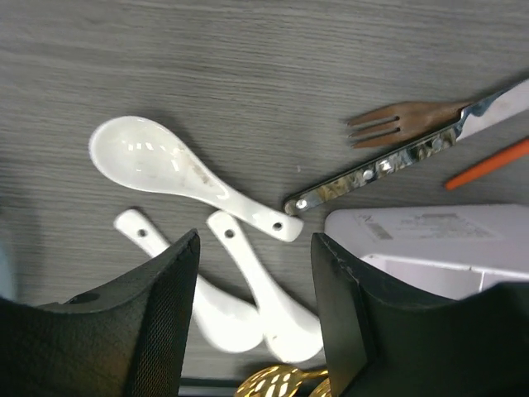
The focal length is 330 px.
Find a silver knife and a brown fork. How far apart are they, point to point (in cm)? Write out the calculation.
Silver knife: at (507, 102), depth ≈ 19.7 cm
Brown fork: at (395, 123), depth ≈ 20.3 cm
Difference in the image plane ≈ 6.9 cm
Depth difference = 20.3 − 19.7 = 0.6 cm
Distance = √(difference in the image plane² + depth difference²) = √(6.9² + 0.6²) = 6.9 cm
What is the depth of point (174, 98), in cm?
19.6
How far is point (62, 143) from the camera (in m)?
0.200
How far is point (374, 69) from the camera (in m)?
0.196
